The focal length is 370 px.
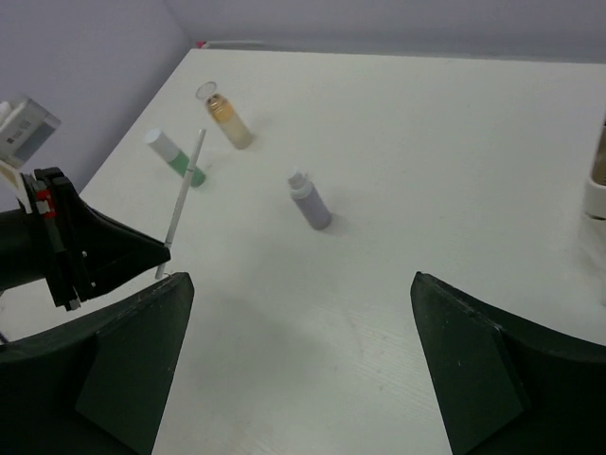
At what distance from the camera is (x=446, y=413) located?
0.11 metres

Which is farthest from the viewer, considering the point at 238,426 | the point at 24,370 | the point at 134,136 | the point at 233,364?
the point at 134,136

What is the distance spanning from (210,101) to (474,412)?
55.3cm

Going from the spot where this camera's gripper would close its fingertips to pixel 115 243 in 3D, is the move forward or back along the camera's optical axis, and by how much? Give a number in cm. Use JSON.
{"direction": "forward", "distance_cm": 16.4}

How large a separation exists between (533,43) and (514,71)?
0.06 metres

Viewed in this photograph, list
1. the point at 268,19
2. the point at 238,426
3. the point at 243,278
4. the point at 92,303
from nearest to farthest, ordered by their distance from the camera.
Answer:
the point at 238,426
the point at 243,278
the point at 92,303
the point at 268,19

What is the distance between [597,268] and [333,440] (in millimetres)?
308

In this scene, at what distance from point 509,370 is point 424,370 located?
1.070 ft

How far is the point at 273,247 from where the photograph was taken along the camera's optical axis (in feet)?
1.68

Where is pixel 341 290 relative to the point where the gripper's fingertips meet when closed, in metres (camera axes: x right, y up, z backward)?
(0.049, -0.056, -0.295)

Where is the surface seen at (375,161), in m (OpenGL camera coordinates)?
(0.105, 0.089, -0.518)

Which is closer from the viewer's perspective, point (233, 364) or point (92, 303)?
point (233, 364)

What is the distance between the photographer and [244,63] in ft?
2.50

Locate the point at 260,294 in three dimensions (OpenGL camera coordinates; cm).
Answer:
(-5.0, -8.8, -48.3)

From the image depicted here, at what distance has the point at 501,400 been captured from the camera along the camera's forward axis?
0.08 metres

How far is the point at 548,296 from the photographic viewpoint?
361 mm

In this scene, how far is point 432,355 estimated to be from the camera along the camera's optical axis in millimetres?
123

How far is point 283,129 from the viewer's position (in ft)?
2.03

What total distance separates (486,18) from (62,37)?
28.55 inches

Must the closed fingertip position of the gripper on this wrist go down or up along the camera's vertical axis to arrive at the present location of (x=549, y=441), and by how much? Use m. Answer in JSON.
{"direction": "down", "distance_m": 0.018}

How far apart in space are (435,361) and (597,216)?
269mm

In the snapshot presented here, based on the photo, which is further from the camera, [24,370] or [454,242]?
[454,242]

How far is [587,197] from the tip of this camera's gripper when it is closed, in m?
0.27

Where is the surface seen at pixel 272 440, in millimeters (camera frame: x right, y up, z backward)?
(-29, -226, -391)

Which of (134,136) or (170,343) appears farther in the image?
(134,136)

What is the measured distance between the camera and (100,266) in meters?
0.31

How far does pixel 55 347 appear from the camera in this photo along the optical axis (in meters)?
0.07
